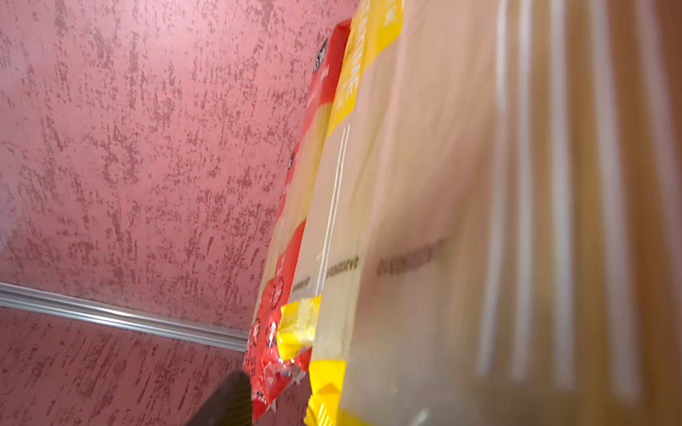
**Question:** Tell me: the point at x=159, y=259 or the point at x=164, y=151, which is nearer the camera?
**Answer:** The point at x=164, y=151

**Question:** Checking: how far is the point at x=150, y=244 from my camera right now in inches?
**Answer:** Around 32 inches

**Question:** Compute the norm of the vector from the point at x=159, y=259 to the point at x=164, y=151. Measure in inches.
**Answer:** Around 12 inches

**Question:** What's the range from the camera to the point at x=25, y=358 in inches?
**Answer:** Around 37 inches

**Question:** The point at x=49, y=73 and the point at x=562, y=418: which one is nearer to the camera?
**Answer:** The point at x=562, y=418

